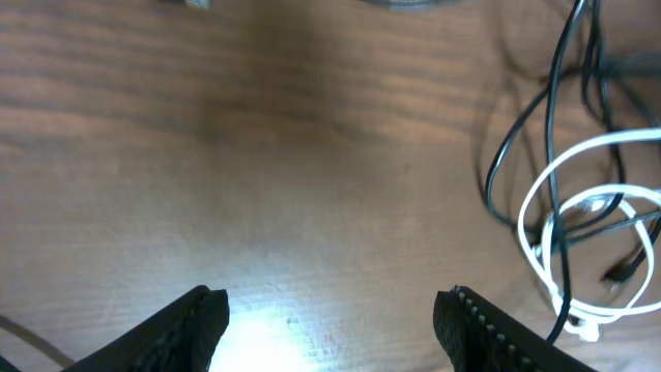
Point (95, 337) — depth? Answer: The camera depth at point (95, 337) is 0.172m.
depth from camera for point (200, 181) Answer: The camera depth at point (200, 181) is 0.187m.
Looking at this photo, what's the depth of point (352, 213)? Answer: The range from the camera to point (352, 213) is 0.210m.
